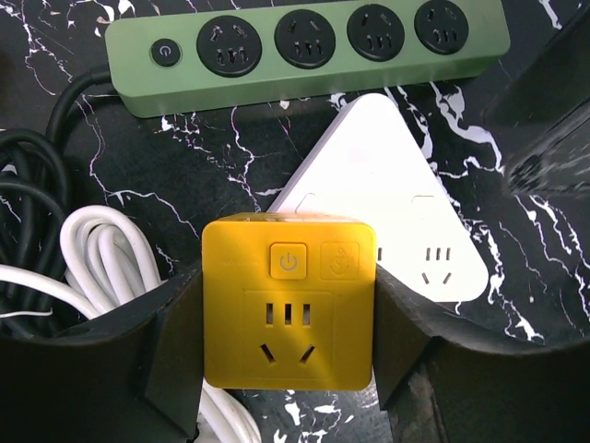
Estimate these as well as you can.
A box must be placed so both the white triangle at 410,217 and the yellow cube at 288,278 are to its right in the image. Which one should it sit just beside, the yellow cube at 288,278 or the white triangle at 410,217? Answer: the yellow cube
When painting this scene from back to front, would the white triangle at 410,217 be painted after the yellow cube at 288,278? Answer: no
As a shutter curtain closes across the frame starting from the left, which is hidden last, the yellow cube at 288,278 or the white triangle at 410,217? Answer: the white triangle
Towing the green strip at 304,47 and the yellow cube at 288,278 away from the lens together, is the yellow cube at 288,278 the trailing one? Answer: yes
